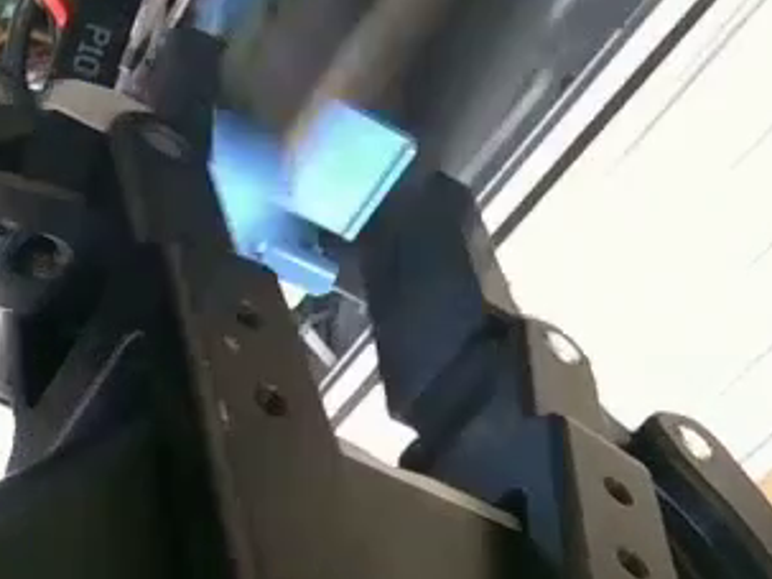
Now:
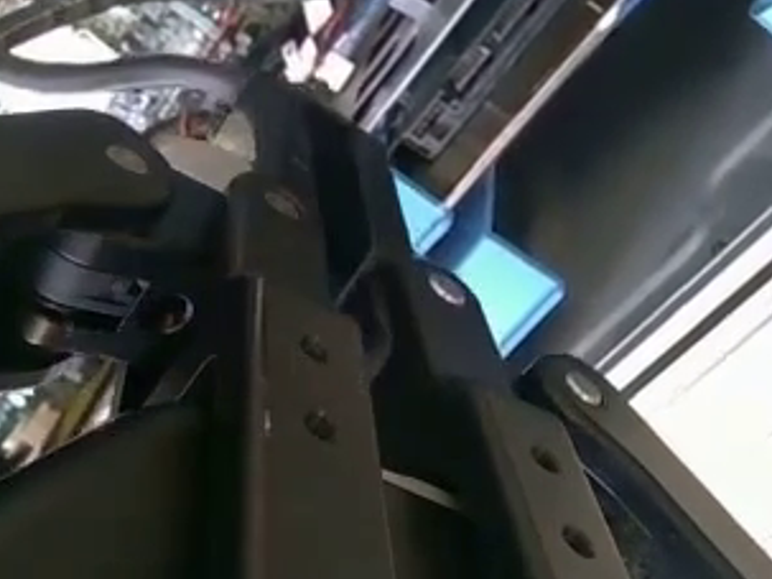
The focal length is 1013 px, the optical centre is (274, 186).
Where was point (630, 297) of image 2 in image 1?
[478, 150]
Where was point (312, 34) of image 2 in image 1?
out of view
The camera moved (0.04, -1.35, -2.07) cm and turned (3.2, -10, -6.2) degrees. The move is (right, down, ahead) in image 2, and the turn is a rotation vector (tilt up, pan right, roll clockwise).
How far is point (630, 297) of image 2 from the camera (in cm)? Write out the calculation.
In image 1: (478, 150)
Lens distortion: small
Without the rotation = (478, 150) rotated by (-3.2, 10, 6.2) degrees = (670, 240)
Disparity in y = 240 - 297 = -57 px
Pixels from centre = 240 - 186 = 54 px
Depth = (focal length · move down - pixels from centre · move ahead) / disparity = (1013 · (-1.35) - 54 · (-2.07)) / (-57) = (-1367.55 - (-111.78)) / (-57) = -1255.77 / (-57) = 22.0 cm
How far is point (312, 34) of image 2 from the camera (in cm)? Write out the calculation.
In image 1: out of view, so can't triangulate
Depth ≈ 29.1 cm
